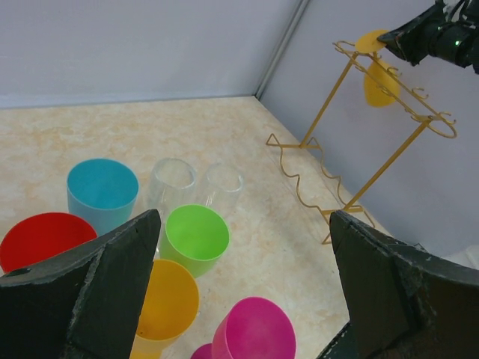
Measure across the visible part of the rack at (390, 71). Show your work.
Physical size ≈ 37.9 cm
Edges: (297, 197), (401, 82)
Apparent size = √((401 − 297)² + (197 − 82)²) = 155 px
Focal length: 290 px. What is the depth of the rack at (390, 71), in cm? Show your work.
Distance = focal length × physical size ÷ apparent size = 290 × 37.9 ÷ 155 = 70.9 cm
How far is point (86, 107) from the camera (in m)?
0.675
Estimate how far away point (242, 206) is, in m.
0.658
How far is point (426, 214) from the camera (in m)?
0.795
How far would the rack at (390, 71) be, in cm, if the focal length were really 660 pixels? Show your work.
Distance = focal length × physical size ÷ apparent size = 660 × 37.9 ÷ 155 = 161.4 cm
